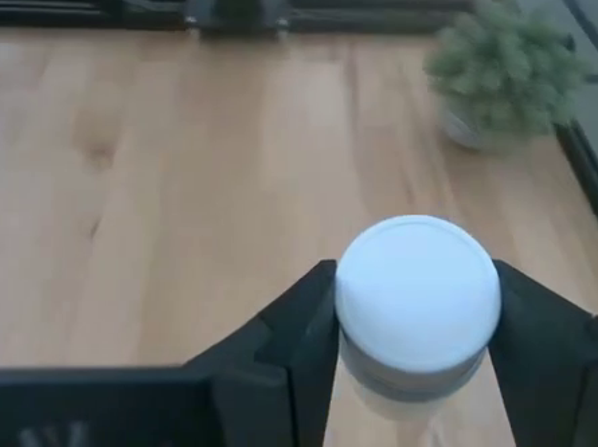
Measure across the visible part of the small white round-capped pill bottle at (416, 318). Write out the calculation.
Real span ≈ 3.4 cm
Endpoints: (337, 318), (499, 318)
Span in the image = 499 − 337 = 162 px
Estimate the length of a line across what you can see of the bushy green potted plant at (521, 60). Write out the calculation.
Real span ≈ 12.6 cm
Endpoints: (434, 89), (570, 45)
Span in the image = √((570 − 434)² + (89 − 45)²) = 143 px
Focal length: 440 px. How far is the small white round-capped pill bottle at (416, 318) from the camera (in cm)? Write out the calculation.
Distance from the camera = focal length × real span / span in the image = 440 × 3.4 / 162 = 9.2 cm
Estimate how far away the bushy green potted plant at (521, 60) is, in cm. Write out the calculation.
Distance from the camera = focal length × real span / span in the image = 440 × 12.6 / 143 = 38.8 cm
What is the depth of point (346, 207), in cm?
41.8
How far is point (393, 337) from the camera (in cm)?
9.1
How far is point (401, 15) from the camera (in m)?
0.581
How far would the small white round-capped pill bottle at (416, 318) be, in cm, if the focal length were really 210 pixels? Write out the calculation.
Distance from the camera = focal length × real span / span in the image = 210 × 3.4 / 162 = 4.4 cm
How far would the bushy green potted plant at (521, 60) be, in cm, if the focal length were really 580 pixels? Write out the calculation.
Distance from the camera = focal length × real span / span in the image = 580 × 12.6 / 143 = 51.1 cm
